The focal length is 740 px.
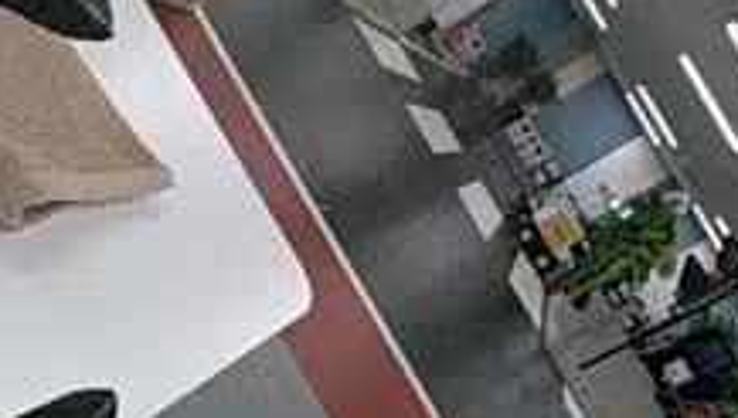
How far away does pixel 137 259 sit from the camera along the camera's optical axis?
432 millimetres

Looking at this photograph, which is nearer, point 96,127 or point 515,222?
point 96,127

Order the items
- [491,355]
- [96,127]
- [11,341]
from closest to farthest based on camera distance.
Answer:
[11,341] → [96,127] → [491,355]

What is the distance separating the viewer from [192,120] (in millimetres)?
596

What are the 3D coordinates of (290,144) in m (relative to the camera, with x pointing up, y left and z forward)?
(0.301, 0.358, 3.467)

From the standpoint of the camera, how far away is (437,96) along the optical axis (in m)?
9.449

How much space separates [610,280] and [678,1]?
344.2 cm

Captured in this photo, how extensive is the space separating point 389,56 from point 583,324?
3985mm

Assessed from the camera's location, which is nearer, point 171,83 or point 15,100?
point 15,100

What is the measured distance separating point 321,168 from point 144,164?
3245mm

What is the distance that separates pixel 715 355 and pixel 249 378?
41.036 ft

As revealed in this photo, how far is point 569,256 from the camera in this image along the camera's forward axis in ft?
28.599

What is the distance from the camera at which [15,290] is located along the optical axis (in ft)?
1.107

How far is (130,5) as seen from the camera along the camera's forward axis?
0.618 m

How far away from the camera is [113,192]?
16.12 inches

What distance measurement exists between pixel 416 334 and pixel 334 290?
2.532ft

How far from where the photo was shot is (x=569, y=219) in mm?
8650

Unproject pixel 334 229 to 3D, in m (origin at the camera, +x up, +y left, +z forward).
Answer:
(-0.093, 0.149, 3.368)

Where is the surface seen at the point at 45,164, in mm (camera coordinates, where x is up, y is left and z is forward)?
(21, 154, 360)

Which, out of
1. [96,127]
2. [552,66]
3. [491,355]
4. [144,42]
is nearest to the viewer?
[96,127]

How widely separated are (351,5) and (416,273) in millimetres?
3706

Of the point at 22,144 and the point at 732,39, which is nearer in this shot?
the point at 22,144

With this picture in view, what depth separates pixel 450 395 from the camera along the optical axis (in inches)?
140.13
